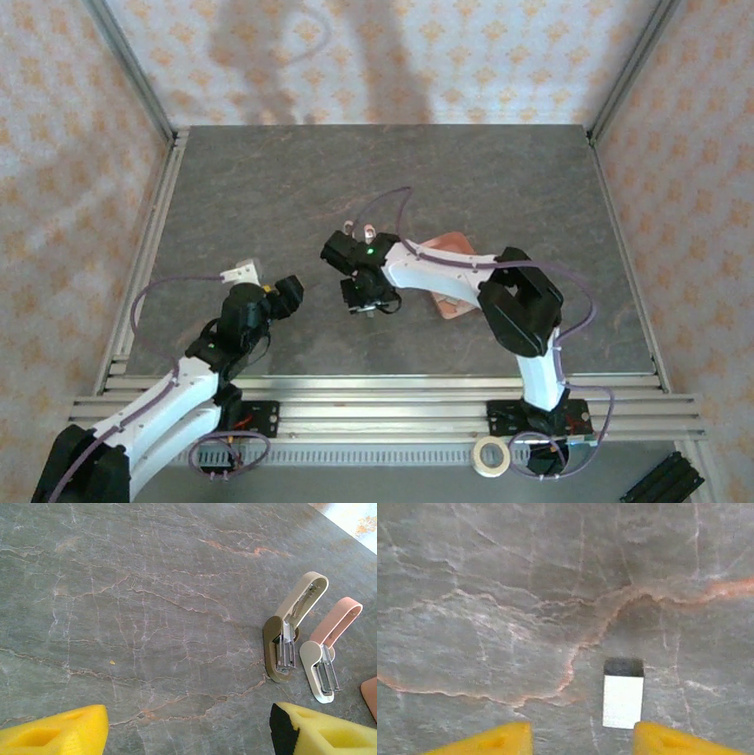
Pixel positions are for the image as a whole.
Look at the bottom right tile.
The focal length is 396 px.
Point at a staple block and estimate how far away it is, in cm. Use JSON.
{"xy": [622, 696], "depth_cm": 12.1}
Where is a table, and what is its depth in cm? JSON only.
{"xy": [457, 505], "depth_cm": 11.5}
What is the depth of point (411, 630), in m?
0.13
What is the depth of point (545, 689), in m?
0.13
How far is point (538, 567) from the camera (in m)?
0.12
